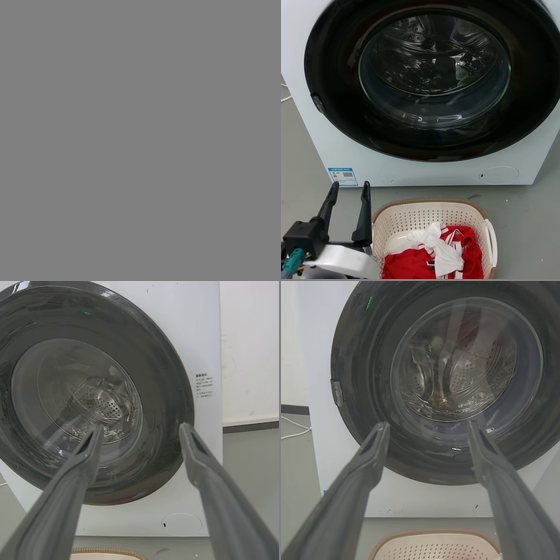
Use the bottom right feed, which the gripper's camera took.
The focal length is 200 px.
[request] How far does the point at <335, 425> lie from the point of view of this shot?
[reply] around 0.429 m
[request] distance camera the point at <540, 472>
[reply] around 0.561 m
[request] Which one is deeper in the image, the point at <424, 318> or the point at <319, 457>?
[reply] the point at <319, 457>
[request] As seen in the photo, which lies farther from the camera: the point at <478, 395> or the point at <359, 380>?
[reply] the point at <478, 395>
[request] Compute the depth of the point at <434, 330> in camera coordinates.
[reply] around 0.364 m
